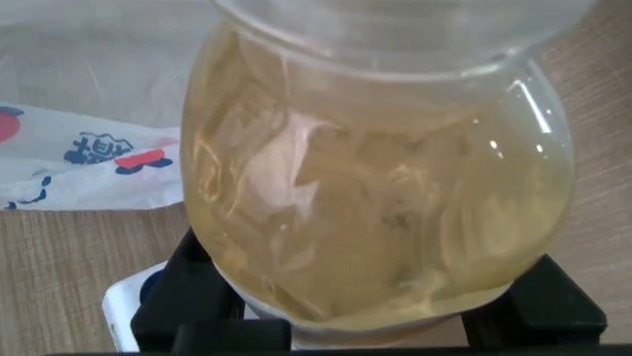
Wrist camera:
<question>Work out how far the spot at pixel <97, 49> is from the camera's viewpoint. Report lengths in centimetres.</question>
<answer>24.5 centimetres</answer>
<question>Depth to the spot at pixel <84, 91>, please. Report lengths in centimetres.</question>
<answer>23.6 centimetres</answer>
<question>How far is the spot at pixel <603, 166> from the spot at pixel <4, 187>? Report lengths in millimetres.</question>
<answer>433 millimetres</answer>
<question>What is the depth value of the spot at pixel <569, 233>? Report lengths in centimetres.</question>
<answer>32.5 centimetres</answer>
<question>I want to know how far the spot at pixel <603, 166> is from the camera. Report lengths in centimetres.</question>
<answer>30.7 centimetres</answer>
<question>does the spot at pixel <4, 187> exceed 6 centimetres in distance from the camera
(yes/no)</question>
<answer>Yes</answer>
